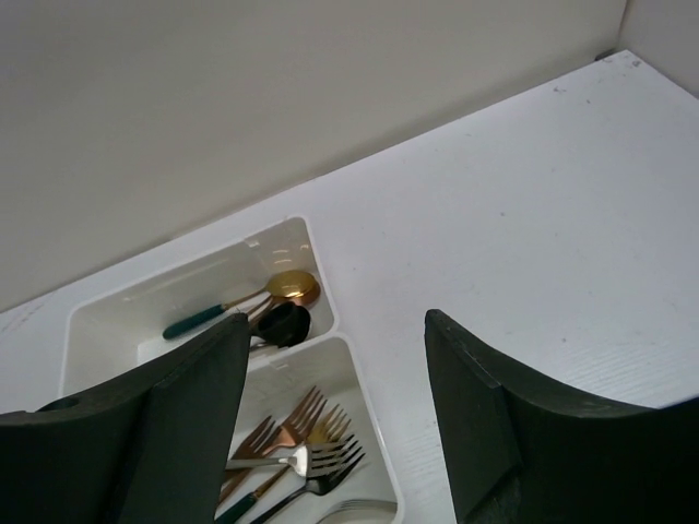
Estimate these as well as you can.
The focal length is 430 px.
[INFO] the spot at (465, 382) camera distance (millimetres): 94
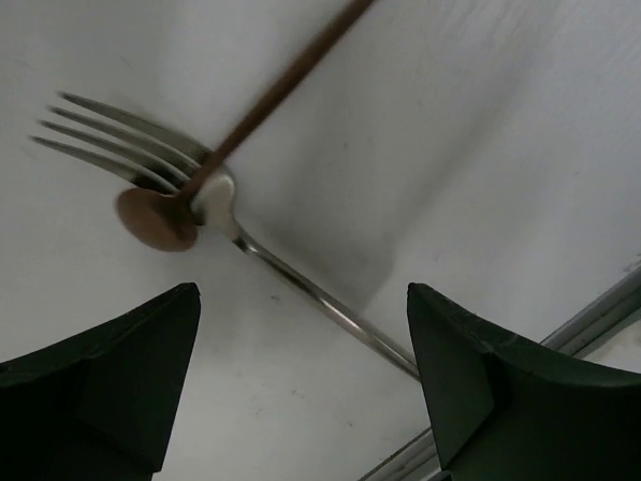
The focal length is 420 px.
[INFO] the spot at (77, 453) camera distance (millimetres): 73
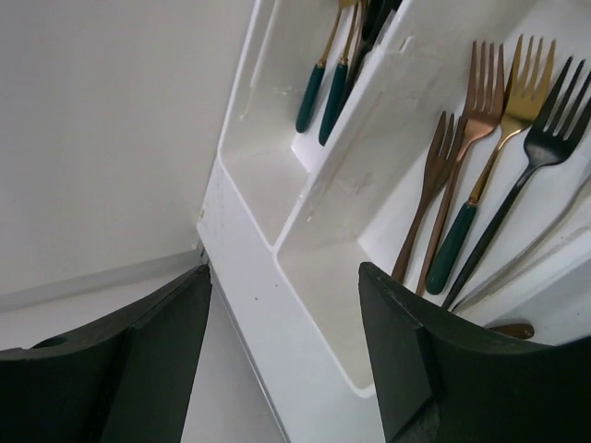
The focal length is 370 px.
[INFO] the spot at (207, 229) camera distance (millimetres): 718
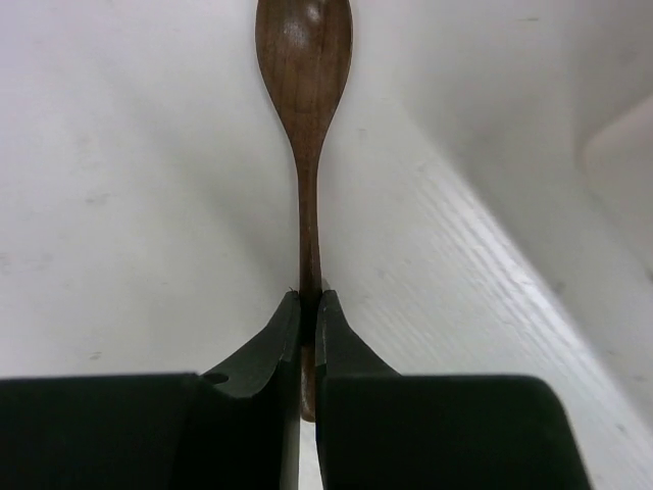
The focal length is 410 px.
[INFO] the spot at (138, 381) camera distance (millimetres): 34
